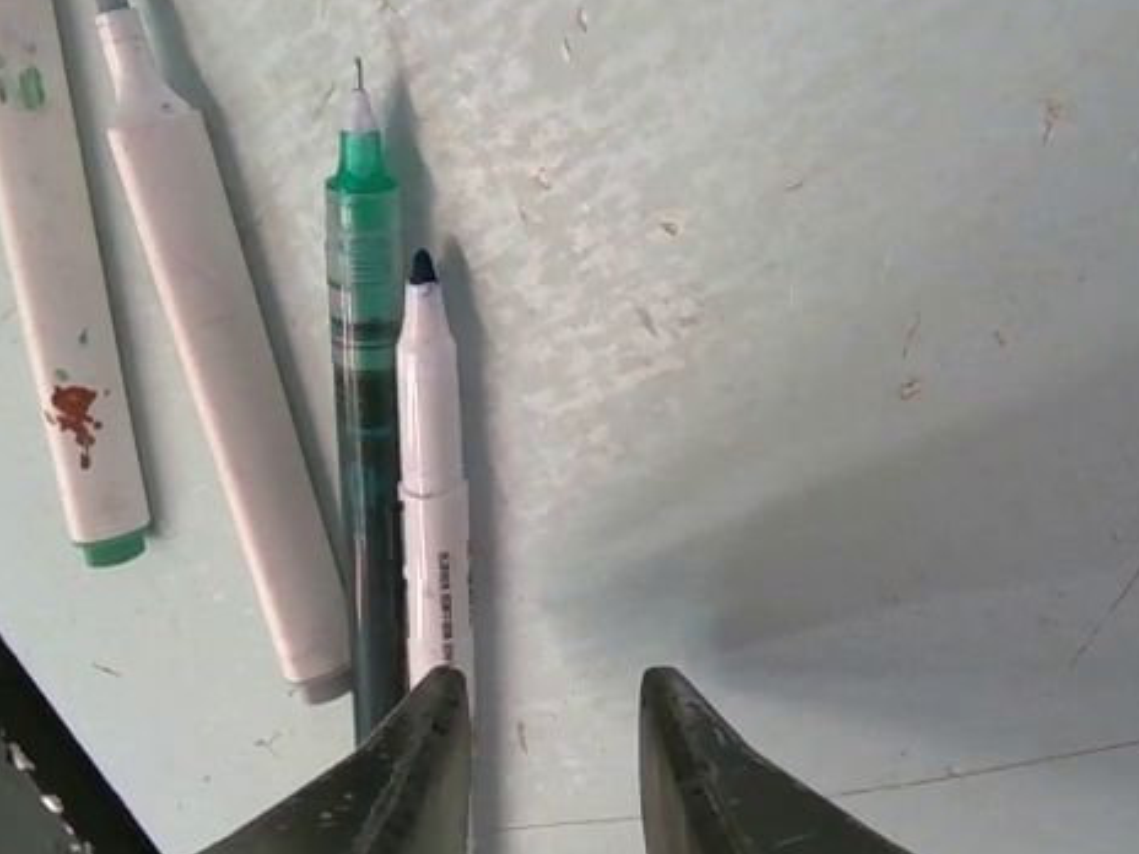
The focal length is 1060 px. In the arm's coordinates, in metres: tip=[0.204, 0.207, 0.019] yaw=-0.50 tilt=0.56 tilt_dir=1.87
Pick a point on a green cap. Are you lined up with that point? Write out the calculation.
Green cap: pixel (116, 548)
Where the gripper would land: (589, 638)
Error right in the image: about -0.085 m
Error up in the image: about 0.003 m
Image right, in the arm's axes = (cos(yaw), sin(yaw)) = (cos(-0.50), sin(-0.50)) = (0.878, -0.479)
Image up, in the arm's axes = (-sin(yaw), cos(yaw)) = (0.479, 0.878)
Move = error right * image right + error up * image up = -0.085 * (0.878, -0.479) + 0.003 * (0.479, 0.878) = (-0.073, 0.043) m
Target = tip + move = (0.204, 0.207) + (-0.073, 0.043) = (0.131, 0.250) m
Distance to move = sqrt((-0.073)^2 + 0.043^2) = 0.085 m
Lined up (within 0.02 m)? 0.085 >= 0.02, so no
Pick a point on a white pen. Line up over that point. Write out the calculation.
White pen: pixel (428, 361)
Where the gripper would land: (589, 638)
Error right in the image: about -0.018 m
Error up in the image: about 0.044 m
Image right, in the arm's axes = (cos(yaw), sin(yaw)) = (cos(-0.50), sin(-0.50)) = (0.878, -0.479)
Image up, in the arm's axes = (-sin(yaw), cos(yaw)) = (0.479, 0.878)
Move = error right * image right + error up * image up = -0.018 * (0.878, -0.479) + 0.044 * (0.479, 0.878) = (0.005, 0.047) m
Target = tip + move = (0.204, 0.207) + (0.005, 0.047) = (0.209, 0.254) m
Distance to move = sqrt(0.005^2 + 0.047^2) = 0.047 m
Already lined up (within 0.02 m)? 0.047 >= 0.02, so no
